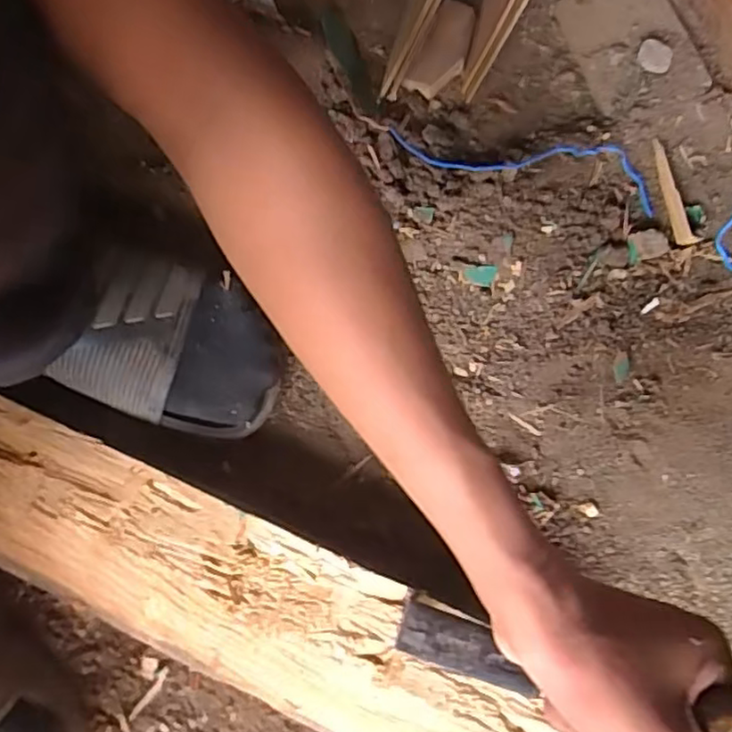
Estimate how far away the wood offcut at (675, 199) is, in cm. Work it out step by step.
Edges: (652, 141), (691, 246)
True size: about 8.2 cm
Size in pixels = sqrt((691 - 652)^2 + (246 - 141)^2) = 112 px
Focal length: about 630 px
Distance from the camera = focal length * true size / size in pixels = 630 * 8.2 / 112 = 46.1 cm
